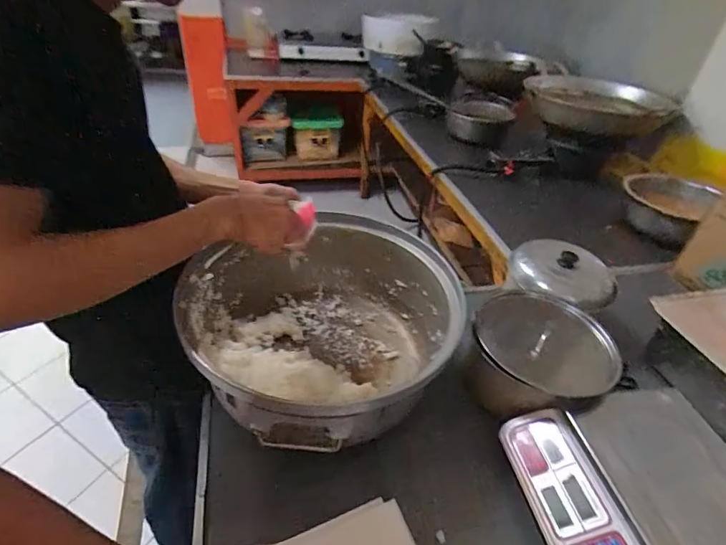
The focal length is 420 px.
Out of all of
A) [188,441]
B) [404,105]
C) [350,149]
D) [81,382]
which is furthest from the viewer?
[350,149]

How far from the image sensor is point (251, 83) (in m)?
2.442

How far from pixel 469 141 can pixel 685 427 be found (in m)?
1.326

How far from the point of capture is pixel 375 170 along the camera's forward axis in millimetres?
2812

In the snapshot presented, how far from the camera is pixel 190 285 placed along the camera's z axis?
27.17 inches

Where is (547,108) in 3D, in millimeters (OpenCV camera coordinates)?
(697, -617, 1586)

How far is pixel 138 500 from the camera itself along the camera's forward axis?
4.562ft

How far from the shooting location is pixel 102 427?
5.137 ft

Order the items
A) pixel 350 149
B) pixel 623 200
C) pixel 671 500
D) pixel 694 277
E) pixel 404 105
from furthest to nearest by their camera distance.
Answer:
1. pixel 350 149
2. pixel 404 105
3. pixel 623 200
4. pixel 694 277
5. pixel 671 500

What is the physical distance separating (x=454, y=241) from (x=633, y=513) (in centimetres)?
181.0

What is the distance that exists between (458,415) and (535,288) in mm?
336

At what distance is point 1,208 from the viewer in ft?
1.166

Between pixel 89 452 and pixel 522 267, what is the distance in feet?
5.222

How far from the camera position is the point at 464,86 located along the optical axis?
84.57 inches

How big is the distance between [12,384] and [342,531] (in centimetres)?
174.6

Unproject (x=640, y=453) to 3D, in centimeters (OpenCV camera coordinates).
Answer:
(40.7, 26.6, 61.8)

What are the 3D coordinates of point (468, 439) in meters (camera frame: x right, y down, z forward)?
(0.176, 0.279, 0.702)

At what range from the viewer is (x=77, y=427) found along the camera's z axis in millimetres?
1559

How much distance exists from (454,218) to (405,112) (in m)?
0.596

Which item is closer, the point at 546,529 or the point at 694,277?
the point at 546,529

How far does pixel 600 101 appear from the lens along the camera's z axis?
1.804 meters

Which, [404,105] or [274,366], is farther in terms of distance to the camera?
[404,105]
